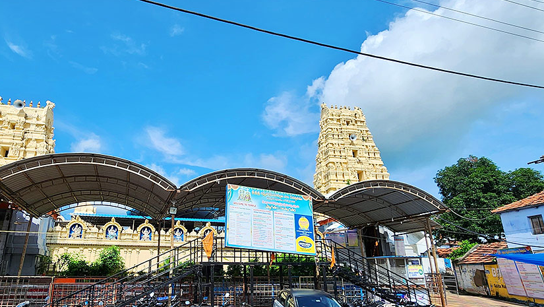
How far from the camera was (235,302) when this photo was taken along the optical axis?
1208 centimetres

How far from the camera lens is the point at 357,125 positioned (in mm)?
41402

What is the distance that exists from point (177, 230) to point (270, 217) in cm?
698

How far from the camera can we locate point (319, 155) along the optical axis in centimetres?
4070

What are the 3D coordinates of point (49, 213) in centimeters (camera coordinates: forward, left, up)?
(1531, 1181, -319)

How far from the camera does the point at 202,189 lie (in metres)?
13.2

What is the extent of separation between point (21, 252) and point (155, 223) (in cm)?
709

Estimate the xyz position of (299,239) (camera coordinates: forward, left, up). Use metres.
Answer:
(12.21, -0.95, -3.31)

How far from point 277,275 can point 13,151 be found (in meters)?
24.4

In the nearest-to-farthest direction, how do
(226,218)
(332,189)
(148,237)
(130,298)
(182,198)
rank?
(130,298)
(226,218)
(182,198)
(148,237)
(332,189)

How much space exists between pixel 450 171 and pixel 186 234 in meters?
33.6

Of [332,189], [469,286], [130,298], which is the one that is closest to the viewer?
[130,298]

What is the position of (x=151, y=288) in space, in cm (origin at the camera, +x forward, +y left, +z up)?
(962, 391, -437)

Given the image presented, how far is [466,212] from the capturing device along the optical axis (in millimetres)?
33578

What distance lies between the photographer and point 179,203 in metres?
13.7

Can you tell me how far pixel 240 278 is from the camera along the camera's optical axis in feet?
42.5

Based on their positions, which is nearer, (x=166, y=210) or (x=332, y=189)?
(x=166, y=210)

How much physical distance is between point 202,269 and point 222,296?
78.5 inches

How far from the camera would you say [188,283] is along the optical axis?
39.1ft

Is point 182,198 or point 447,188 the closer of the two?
point 182,198

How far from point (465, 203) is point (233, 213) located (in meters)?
30.5

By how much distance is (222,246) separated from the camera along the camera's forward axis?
1185 centimetres

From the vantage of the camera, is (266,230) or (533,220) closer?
(266,230)
